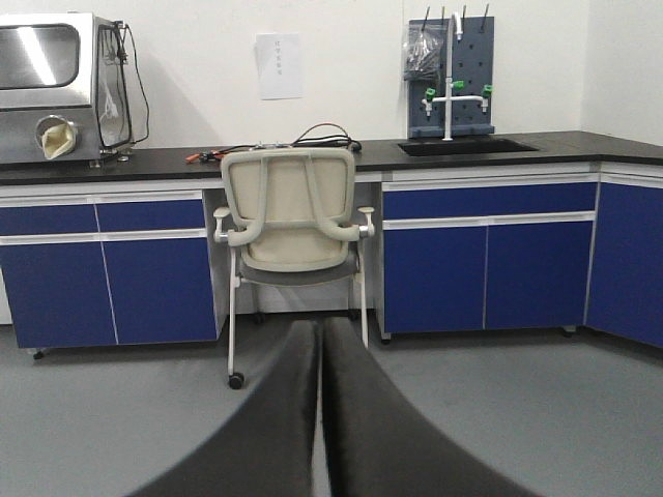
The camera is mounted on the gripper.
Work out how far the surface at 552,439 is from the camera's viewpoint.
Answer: 1.55m
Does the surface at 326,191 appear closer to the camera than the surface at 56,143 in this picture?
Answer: yes
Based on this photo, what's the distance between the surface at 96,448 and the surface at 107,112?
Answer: 1.26m
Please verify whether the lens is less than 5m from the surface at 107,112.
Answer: yes
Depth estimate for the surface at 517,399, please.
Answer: 1.75m
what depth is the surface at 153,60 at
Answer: 2.37m
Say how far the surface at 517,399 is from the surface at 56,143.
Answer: 1.90m
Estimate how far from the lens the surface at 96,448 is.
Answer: 1.56m
